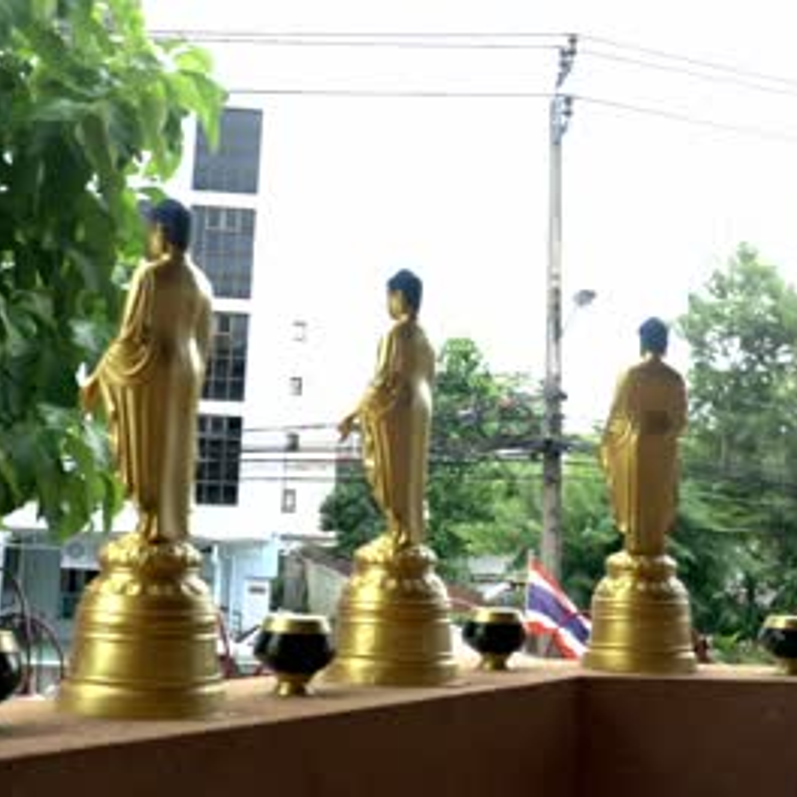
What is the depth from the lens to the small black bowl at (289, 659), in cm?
196.2
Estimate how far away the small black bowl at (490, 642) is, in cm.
257.2
